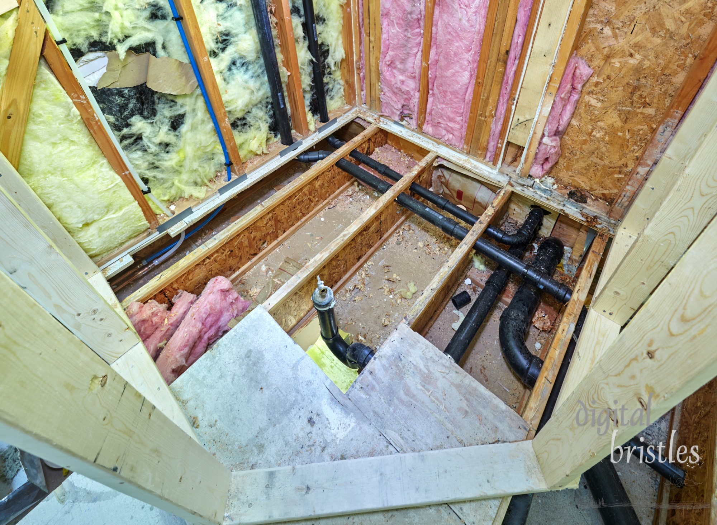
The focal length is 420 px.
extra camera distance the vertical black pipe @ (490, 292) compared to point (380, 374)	0.23 m
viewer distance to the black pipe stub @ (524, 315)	1.21 m
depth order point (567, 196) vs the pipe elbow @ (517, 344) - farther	point (567, 196)
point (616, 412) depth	0.63 m
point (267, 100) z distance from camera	1.53 m
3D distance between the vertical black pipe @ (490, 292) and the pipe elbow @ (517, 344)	0.19 m
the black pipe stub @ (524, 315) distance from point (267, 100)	1.14 m
